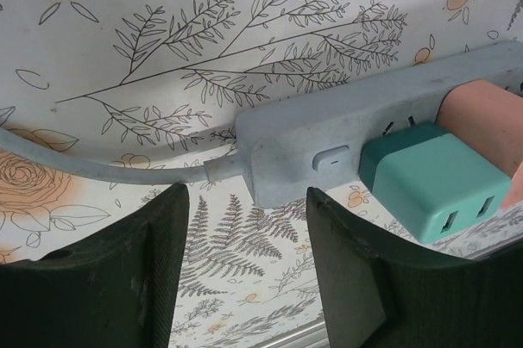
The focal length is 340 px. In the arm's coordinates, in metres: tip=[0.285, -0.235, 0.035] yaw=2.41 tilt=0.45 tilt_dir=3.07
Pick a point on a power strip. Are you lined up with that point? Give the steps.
Power strip: at (299, 142)
Going straight down, the gripper lands at: (238, 178)
Offset right in the image ~ 0.023 m
Offset up in the image ~ 0.022 m
Image right, in the arm's axes = (cos(yaw), sin(yaw)) = (cos(2.41), sin(2.41)) = (-0.744, 0.668)
Image up, in the arm's axes = (-sin(yaw), cos(yaw)) = (-0.668, -0.744)
Move = offset right * image right + offset up * image up = 0.023 * (-0.744, 0.668) + 0.022 * (-0.668, -0.744) = (-0.032, -0.001) m
Goal = tip + move = (0.285, -0.235) + (-0.032, -0.001) = (0.253, -0.236) m
Length of the move = sqrt((-0.032)**2 + (-0.001)**2) = 0.032 m
Lined up (within 0.02 m)? 0.032 >= 0.02, so no
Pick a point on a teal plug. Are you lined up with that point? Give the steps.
Teal plug: at (430, 179)
Going straight down, the gripper lands at: (238, 178)
Offset right in the image ~ 0.066 m
Offset up in the image ~ 0.013 m
Image right, in the arm's axes = (cos(yaw), sin(yaw)) = (cos(2.41), sin(2.41)) = (-0.744, 0.668)
Image up, in the arm's axes = (-sin(yaw), cos(yaw)) = (-0.668, -0.744)
Move = offset right * image right + offset up * image up = 0.066 * (-0.744, 0.668) + 0.013 * (-0.668, -0.744) = (-0.058, 0.034) m
Goal = tip + move = (0.285, -0.235) + (-0.058, 0.034) = (0.227, -0.201) m
Length of the move = sqrt((-0.058)**2 + 0.034**2) = 0.067 m
Lined up (within 0.02 m)? 0.067 >= 0.02, so no
